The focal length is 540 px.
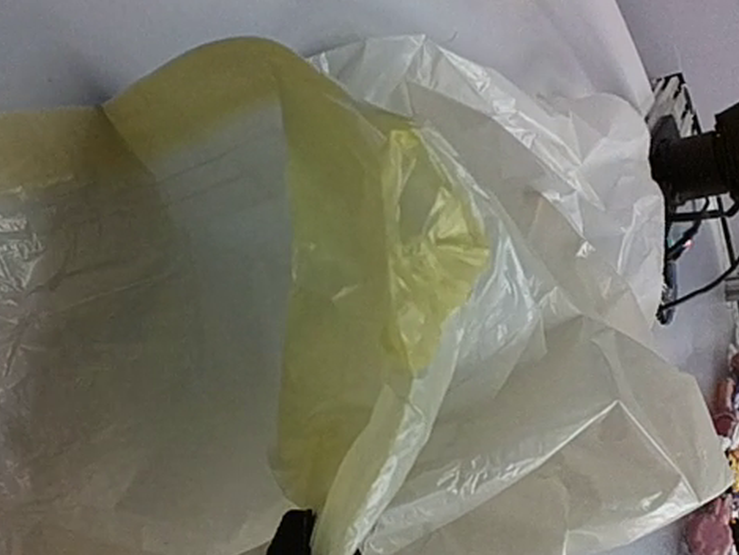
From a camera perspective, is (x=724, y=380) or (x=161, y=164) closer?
(x=161, y=164)

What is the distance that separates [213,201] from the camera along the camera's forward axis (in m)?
0.178

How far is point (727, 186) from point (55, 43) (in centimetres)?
51.9

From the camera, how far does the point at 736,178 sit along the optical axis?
0.401m

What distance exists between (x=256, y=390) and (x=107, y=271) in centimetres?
6.5

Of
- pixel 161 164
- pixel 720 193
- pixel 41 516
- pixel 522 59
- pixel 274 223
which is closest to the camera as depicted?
pixel 41 516

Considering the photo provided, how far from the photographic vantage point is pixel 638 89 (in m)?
0.516

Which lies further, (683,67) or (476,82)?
(683,67)

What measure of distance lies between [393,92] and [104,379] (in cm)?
16.7

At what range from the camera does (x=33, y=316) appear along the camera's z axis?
13.7 cm

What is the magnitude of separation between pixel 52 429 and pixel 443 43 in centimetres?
27.0

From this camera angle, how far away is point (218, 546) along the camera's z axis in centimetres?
16.5

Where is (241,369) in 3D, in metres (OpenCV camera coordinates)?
(-0.044, 0.032, 0.180)

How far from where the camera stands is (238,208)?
18.4cm

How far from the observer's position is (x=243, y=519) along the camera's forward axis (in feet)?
0.564

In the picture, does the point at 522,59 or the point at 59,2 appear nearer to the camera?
the point at 59,2

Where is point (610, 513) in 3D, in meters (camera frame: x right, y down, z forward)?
(0.094, 0.090, 0.180)

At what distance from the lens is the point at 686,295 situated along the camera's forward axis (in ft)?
1.674

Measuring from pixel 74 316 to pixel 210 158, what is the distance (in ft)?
0.233

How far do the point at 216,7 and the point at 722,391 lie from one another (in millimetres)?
702

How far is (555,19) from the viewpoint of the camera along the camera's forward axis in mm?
393

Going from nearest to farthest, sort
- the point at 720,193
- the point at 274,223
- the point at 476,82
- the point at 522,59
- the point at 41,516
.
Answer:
the point at 41,516
the point at 274,223
the point at 476,82
the point at 522,59
the point at 720,193

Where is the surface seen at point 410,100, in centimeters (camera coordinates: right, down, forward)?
(1.9, -8.0, 23.3)
